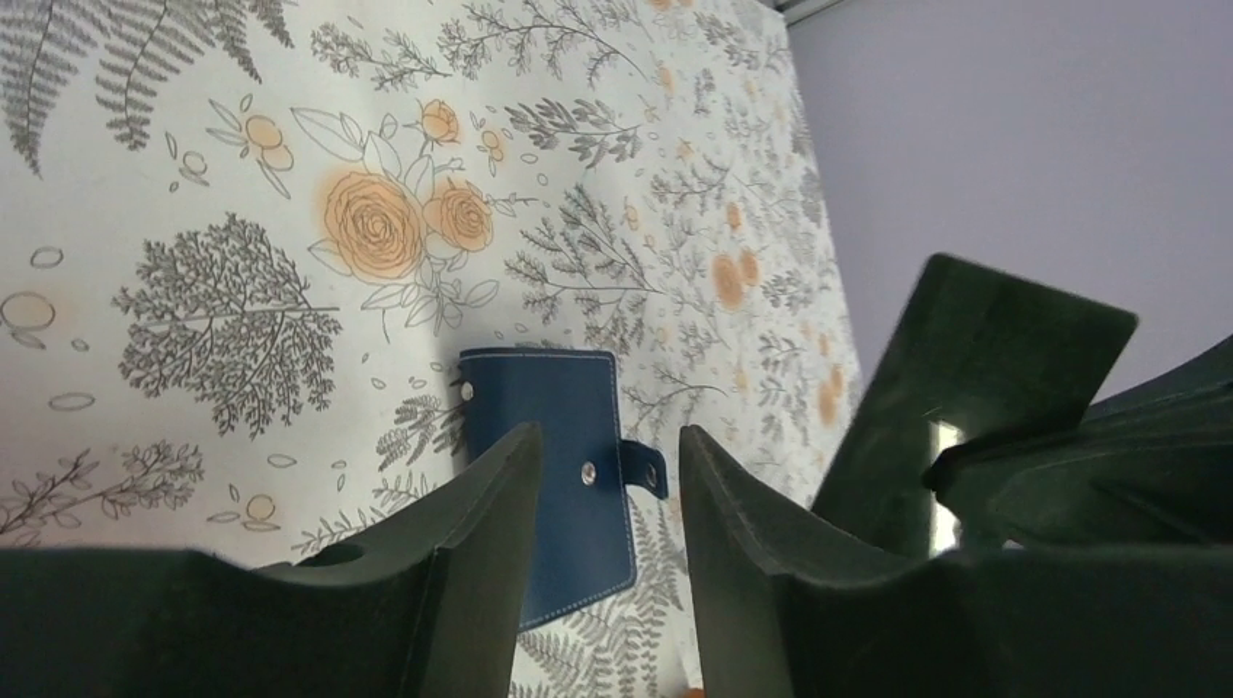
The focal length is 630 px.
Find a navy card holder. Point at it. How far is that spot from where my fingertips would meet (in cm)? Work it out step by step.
Where the fingertips would meet: pixel (610, 434), depth ~ 14.9 cm
Navy card holder: pixel (550, 386), depth ~ 24.9 cm
Ahead = object depth - fingertip depth = 24.9 - 14.9 = 10.0 cm
Right of the fingertips ~ -2.6 cm
Down from the fingertips ~ -0.7 cm
Total distance = sqrt(ahead**2 + right**2 + down**2) = sqrt(10.0**2 + (-2.6)**2 + (-0.7)**2) = 10.4 cm
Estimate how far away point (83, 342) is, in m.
0.151
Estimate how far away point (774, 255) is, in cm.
50.2
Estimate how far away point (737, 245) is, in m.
0.450
